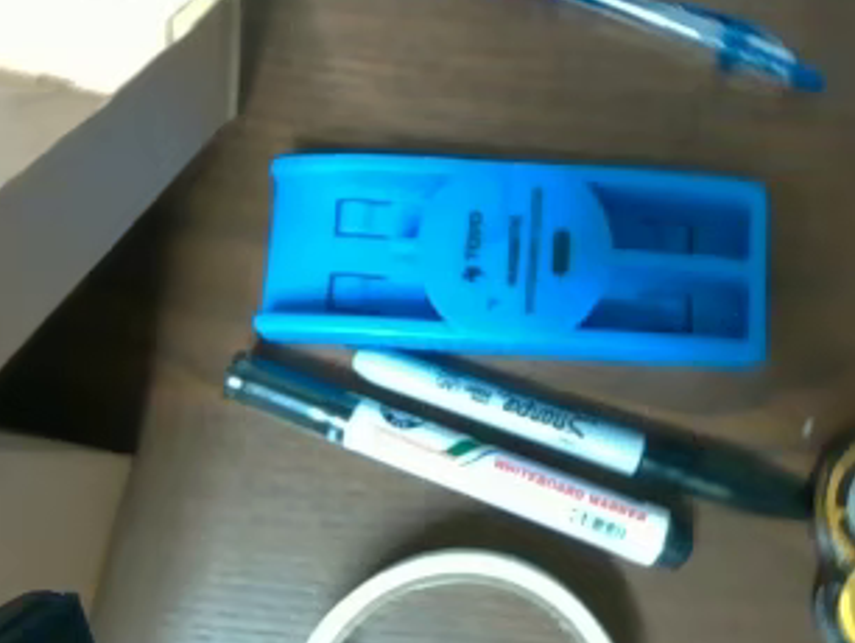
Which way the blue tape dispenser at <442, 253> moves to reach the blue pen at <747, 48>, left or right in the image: right.
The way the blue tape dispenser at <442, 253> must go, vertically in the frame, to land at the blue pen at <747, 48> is up.
